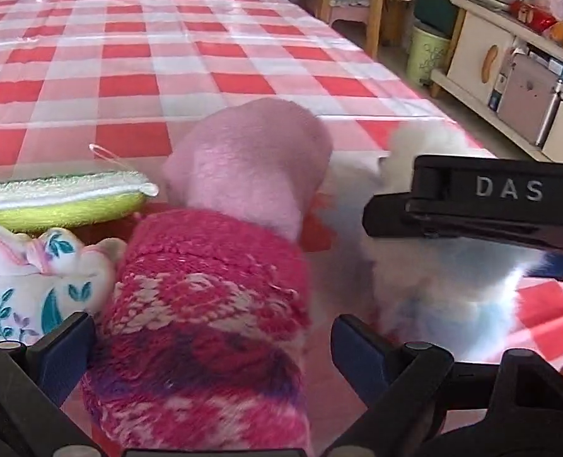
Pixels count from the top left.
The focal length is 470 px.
Input: If you measured straight from the checked tablecloth at (130, 60) to the pink knitted sock at (202, 312) with a ruler, what would you get?
Output: About 0.393 m apart.
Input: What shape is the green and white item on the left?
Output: It is long and narrow with a rounded end.
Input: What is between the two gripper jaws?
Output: a pink knitted and fleecy item
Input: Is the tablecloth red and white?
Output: Yes, it is.
Input: So how far away from us is the pink knitted sock at (202, 312) in this picture?
Output: Its depth is about 0.132 m.
Input: Has the spot at (521, 363) got more than 0.06 m of space between it and the camera?
Output: yes
